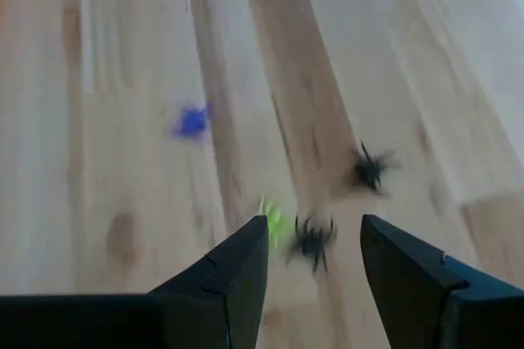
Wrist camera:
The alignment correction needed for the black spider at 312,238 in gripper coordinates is 0.002 m right and 0.042 m down.
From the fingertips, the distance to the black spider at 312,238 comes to 0.073 m.
